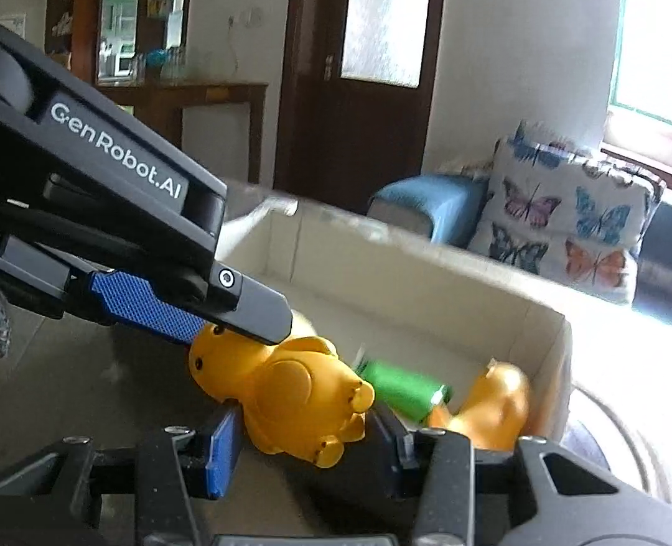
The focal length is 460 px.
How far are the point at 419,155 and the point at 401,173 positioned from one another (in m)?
0.244

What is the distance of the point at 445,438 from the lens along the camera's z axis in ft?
0.306

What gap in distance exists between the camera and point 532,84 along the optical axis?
1.734 metres

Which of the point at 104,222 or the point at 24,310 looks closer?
the point at 104,222

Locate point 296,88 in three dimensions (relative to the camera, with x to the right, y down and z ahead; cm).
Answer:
(-20.7, -102.6, 242.7)

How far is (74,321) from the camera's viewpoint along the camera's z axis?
35.1 centimetres

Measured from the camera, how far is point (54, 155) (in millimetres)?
69

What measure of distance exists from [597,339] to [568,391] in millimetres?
249

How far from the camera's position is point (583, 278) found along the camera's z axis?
1373 millimetres

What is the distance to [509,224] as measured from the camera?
5.034 feet

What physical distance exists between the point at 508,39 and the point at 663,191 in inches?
35.48

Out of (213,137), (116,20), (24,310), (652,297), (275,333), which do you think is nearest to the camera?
(275,333)

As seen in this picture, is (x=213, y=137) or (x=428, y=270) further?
(x=213, y=137)

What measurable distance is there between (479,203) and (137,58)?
2316mm

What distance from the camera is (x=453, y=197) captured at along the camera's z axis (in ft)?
4.761

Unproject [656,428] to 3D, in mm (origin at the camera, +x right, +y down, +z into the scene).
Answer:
(276, 126, 309)

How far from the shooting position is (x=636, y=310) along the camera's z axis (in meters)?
1.327

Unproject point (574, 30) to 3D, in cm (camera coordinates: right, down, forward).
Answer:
(101.5, -102.3, 156.5)

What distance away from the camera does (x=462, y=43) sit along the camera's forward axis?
6.021 ft

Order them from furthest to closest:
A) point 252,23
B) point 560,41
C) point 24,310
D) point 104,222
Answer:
point 252,23 → point 560,41 → point 24,310 → point 104,222

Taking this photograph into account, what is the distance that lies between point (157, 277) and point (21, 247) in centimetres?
6.5

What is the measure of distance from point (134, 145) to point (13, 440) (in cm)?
24.6
